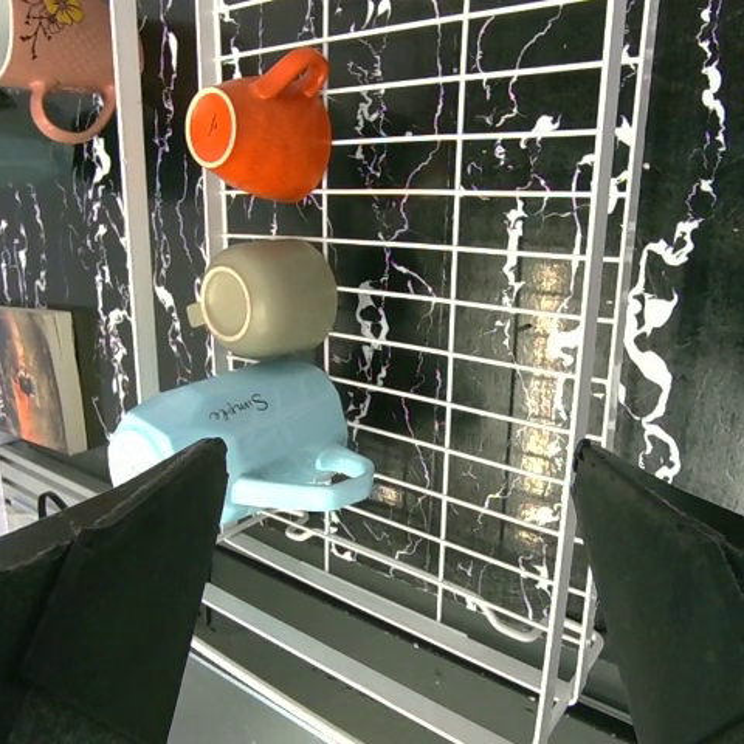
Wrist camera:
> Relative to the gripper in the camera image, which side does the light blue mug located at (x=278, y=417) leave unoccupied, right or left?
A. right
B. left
A. right
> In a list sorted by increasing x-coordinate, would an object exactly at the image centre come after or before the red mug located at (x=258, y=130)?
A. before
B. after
B. after
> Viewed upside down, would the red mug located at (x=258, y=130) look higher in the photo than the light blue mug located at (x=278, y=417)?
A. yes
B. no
B. no
